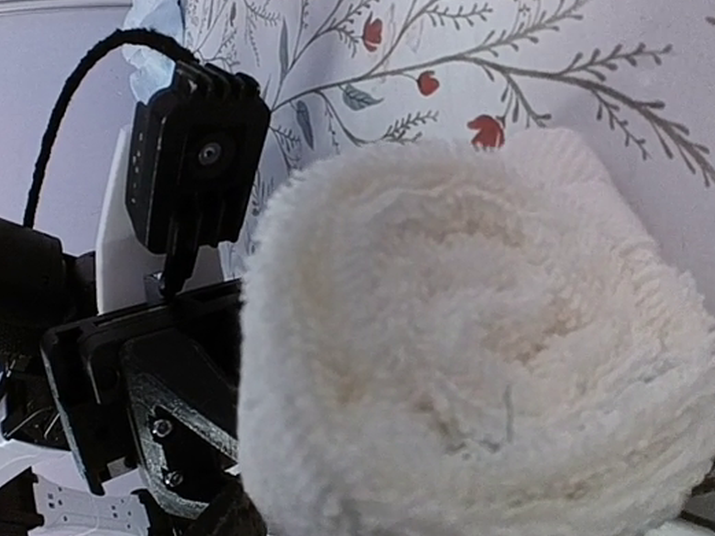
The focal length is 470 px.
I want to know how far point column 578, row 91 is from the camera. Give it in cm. about 6.9 cm
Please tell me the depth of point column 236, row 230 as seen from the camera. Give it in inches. about 5.7 in
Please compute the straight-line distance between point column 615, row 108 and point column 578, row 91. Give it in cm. about 0.8 cm
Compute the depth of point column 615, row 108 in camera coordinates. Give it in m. about 0.063 m
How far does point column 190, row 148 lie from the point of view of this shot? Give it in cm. about 11.8 cm
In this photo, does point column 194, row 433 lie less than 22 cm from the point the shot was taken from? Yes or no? yes
